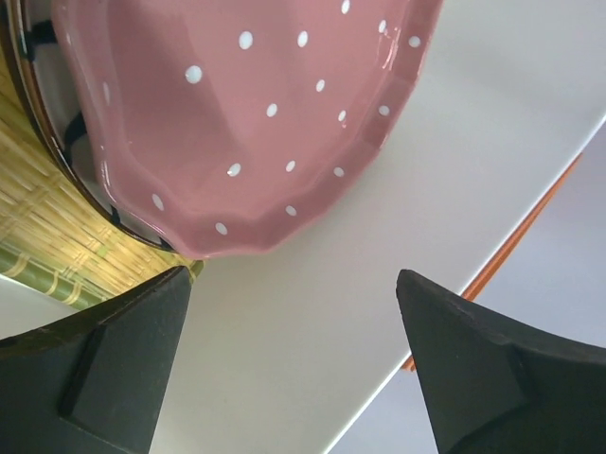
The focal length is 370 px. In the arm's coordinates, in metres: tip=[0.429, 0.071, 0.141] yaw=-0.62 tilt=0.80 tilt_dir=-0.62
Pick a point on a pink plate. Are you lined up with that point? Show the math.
Pink plate: at (237, 113)
Where the gripper would land if it went straight down: (215, 211)
Error right in the picture ≈ 0.022 m
Error up in the picture ≈ 0.040 m
Picture right, in the arm's axes = (cos(yaw), sin(yaw)) = (cos(-0.62), sin(-0.62)) = (0.814, -0.581)
Picture up, in the arm's axes = (-sin(yaw), cos(yaw)) = (0.581, 0.814)
Move = error right × picture right + error up × picture up = 0.022 × (0.814, -0.581) + 0.040 × (0.581, 0.814) = (0.041, 0.020) m
New position = tip + move = (0.429, 0.071) + (0.041, 0.020) = (0.470, 0.091) m
Length of the move = √(0.041² + 0.020²) = 0.046 m
Lined up (within 0.02 m)? 0.046 ≥ 0.02, so no
